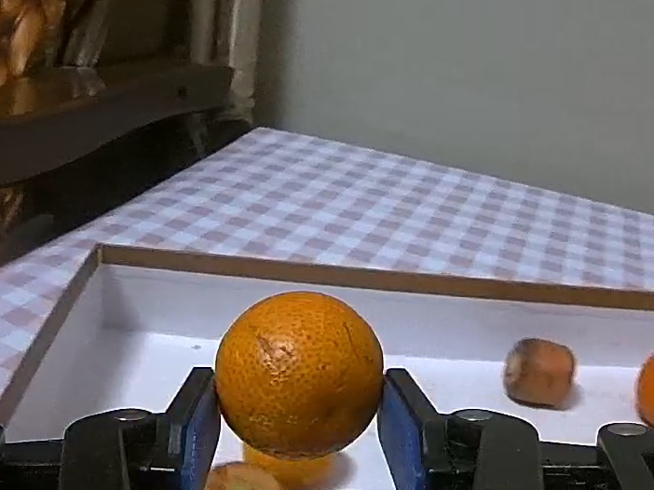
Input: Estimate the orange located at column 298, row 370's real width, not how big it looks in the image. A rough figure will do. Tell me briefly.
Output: Just about 3 cm.
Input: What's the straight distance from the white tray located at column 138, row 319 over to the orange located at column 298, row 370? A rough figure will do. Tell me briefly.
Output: Estimated: 20 cm.
